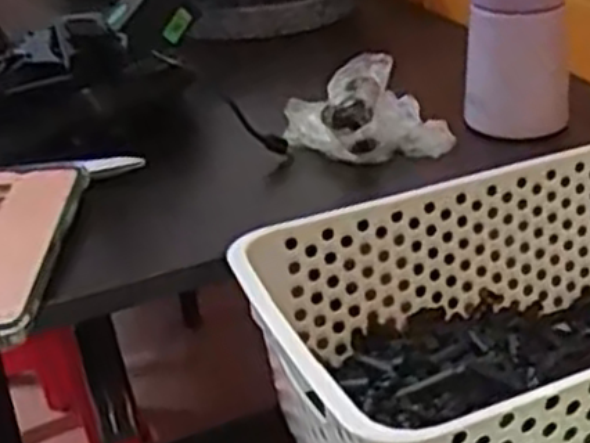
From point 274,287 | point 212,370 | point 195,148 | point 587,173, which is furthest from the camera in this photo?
point 212,370

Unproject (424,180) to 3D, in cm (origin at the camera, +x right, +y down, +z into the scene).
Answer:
(7.9, -2.5, 57.3)

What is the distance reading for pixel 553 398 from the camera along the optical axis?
39.0cm

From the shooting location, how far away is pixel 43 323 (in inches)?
19.98

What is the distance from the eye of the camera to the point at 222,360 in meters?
1.596

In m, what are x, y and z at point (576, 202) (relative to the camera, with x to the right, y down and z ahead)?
(0.186, -0.012, 0.613)

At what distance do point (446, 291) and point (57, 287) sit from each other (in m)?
0.231

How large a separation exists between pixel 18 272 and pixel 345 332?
0.187 m

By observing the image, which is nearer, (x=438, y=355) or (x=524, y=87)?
(x=438, y=355)

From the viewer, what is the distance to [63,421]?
5.263 feet

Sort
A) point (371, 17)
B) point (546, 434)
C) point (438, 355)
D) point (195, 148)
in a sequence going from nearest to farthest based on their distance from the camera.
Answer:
1. point (546, 434)
2. point (438, 355)
3. point (195, 148)
4. point (371, 17)

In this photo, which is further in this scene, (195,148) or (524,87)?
(195,148)

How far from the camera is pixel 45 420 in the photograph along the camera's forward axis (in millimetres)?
1620

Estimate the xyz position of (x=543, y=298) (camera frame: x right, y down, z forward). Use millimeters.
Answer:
(164, 51, 618)

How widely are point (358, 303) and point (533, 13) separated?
230 millimetres

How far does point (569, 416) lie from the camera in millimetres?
401

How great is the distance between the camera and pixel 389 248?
56.5 cm

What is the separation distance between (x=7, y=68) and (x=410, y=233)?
12.58 inches

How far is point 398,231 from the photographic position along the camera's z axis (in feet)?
1.854

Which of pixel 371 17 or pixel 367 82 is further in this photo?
pixel 371 17

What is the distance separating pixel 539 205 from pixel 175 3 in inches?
13.15

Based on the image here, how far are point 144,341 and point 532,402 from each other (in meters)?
1.277

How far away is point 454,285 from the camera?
0.591 metres
